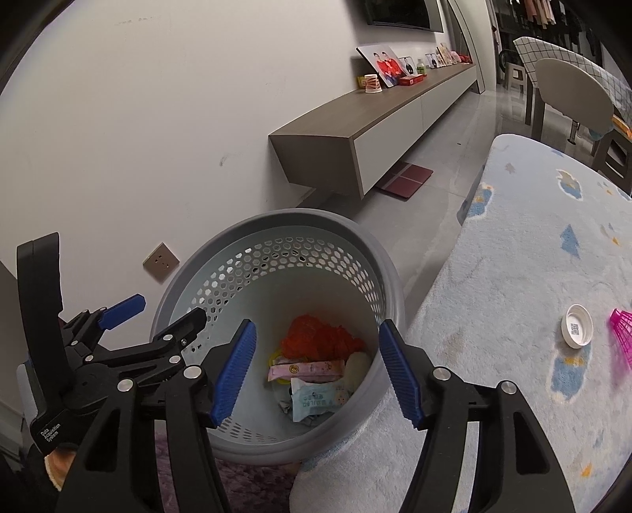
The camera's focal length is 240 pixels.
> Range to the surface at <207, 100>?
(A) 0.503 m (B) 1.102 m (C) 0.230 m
(A) 0.503 m
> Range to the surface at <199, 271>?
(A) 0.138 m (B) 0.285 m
(B) 0.285 m
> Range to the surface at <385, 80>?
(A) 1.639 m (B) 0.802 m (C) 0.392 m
(B) 0.802 m
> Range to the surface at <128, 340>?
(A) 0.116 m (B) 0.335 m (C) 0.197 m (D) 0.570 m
(D) 0.570 m
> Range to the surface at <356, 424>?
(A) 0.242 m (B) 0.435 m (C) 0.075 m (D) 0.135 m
(D) 0.135 m
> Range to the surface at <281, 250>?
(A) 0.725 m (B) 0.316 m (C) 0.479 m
(B) 0.316 m
